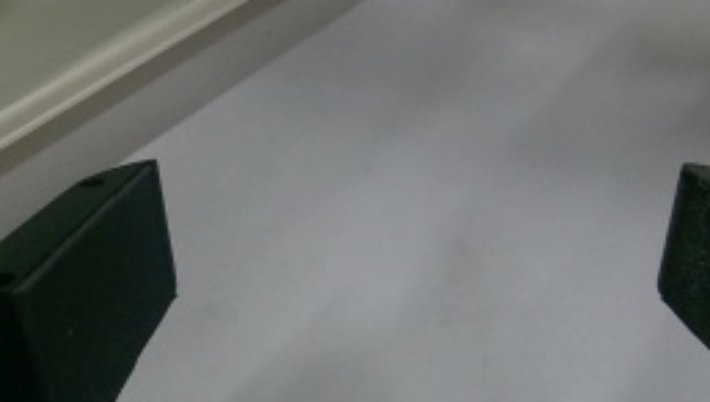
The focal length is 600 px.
Given the spot at (260,251) and the spot at (130,183), return the one closer to the camera.
Answer: spot at (130,183)
Give the depth of the spot at (477,284) relative to the camera. (in m) Leave out the unit.
Answer: 0.155
Find the distance between the spot at (127,323) and the camera. (in m) Leave out the unit.
Answer: 0.087
hey which is further back, the spot at (94,323) or the spot at (174,232)
Answer: spot at (174,232)
Depth to the spot at (166,174), please. (in m) Leave out the unit.
Answer: 0.169
